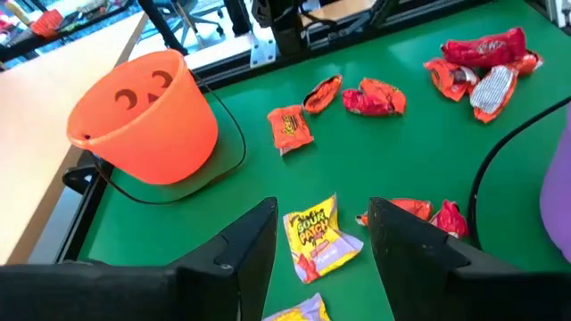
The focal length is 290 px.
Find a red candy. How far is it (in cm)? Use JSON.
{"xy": [498, 49], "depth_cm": 34.3}
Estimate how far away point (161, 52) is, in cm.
41.2
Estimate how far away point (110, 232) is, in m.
0.42
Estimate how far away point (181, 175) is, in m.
0.42
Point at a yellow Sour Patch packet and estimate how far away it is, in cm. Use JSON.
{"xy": [324, 248], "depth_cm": 28.9}
